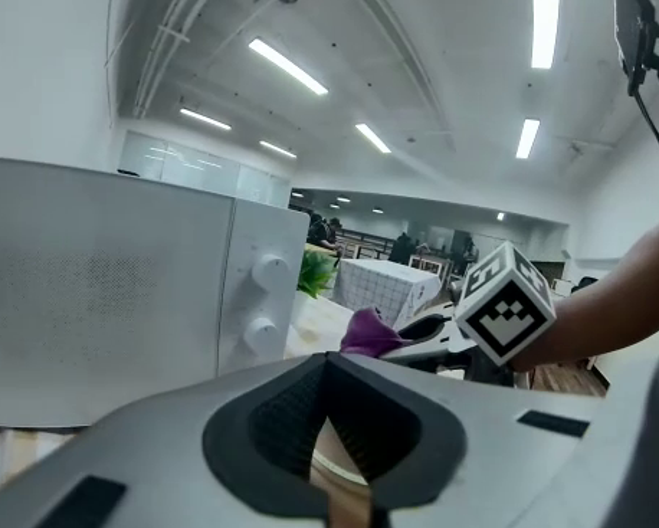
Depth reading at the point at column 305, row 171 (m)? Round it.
5.9 meters.
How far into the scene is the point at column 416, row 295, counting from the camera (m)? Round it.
About 1.5 meters from the camera.
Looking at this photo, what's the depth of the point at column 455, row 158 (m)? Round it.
Estimated at 4.2 meters.
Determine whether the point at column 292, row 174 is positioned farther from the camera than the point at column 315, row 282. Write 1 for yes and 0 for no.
1
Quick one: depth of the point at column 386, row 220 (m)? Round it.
Estimated at 5.5 meters.
